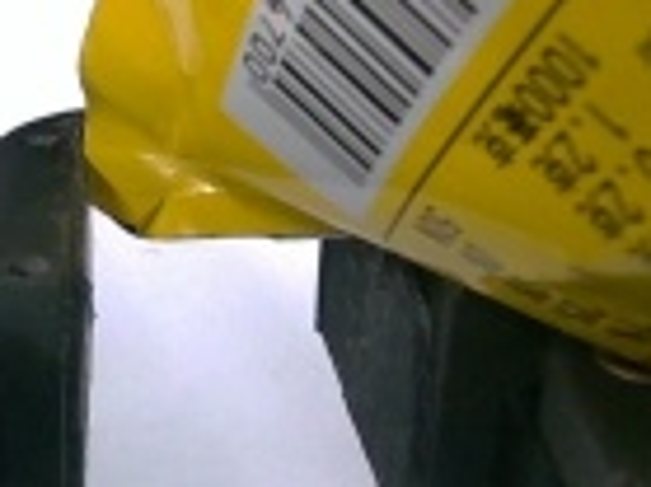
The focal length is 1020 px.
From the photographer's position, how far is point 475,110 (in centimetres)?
6.4

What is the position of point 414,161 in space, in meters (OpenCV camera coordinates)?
(0.005, -0.006, 0.069)

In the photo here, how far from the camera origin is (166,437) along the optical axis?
0.244 metres

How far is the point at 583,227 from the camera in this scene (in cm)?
6.6

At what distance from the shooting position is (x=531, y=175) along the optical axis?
2.57 inches

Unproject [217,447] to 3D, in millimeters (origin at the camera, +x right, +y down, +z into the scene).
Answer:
(-26, 47, 243)

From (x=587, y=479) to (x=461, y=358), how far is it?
0.015 m

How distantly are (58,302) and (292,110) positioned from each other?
0.074ft

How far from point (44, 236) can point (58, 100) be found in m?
0.242

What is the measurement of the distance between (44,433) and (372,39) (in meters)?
0.040

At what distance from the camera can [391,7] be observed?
0.210 feet

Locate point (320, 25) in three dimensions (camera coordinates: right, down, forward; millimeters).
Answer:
(0, -14, 68)

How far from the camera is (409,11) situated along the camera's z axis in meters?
0.063

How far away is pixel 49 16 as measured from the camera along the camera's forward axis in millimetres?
335

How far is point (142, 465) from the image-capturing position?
0.785 ft

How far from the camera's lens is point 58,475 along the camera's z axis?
0.265ft
